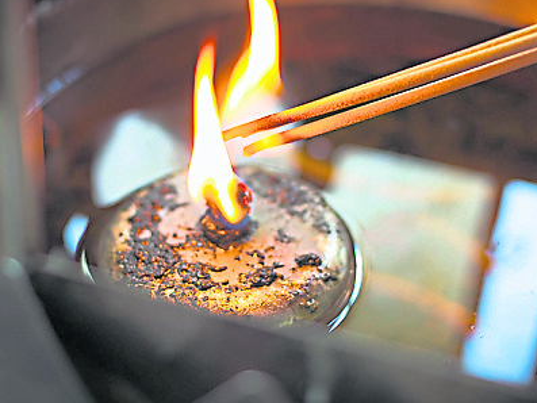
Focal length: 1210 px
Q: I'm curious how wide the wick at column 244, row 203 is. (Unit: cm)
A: 1.1 centimetres
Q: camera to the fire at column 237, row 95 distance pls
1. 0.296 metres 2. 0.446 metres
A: 1.
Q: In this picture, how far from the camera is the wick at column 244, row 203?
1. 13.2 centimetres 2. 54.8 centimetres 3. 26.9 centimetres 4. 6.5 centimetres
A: 3.
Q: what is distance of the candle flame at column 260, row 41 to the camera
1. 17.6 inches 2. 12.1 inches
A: 2.
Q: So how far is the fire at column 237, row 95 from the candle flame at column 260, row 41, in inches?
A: 0.7 inches
